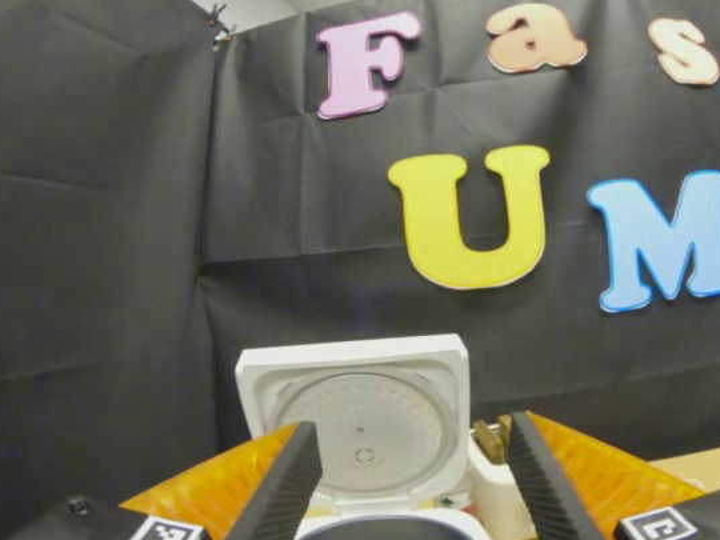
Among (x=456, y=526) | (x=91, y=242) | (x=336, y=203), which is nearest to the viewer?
(x=456, y=526)

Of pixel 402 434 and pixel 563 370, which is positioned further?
pixel 563 370

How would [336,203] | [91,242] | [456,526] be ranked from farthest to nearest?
[336,203] > [91,242] > [456,526]

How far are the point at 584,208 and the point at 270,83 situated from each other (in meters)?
0.937

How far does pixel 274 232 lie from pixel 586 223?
742mm

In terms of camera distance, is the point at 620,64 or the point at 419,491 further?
the point at 620,64

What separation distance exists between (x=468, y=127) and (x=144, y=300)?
0.897 m

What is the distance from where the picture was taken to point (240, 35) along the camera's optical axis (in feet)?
3.871

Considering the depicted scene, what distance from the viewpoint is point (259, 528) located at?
0.088 metres

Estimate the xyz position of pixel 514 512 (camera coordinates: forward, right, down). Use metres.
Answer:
(0.512, 0.214, 0.421)

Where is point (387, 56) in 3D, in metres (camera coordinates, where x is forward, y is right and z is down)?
(1.014, 0.061, -0.651)

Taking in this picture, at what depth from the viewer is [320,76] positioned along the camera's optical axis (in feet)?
3.492

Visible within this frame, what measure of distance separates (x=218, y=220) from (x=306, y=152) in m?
0.316

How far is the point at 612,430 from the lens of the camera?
2.576ft

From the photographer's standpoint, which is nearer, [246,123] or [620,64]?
[620,64]

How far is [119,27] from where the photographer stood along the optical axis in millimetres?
788

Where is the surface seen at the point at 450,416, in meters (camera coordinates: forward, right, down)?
(0.455, 0.099, 0.193)

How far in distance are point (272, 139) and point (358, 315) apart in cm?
57.6

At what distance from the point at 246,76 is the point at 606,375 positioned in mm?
1336

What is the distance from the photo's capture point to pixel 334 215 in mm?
1009

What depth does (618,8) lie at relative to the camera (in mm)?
794

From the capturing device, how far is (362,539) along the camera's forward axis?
450mm

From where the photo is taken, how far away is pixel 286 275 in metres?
1.033
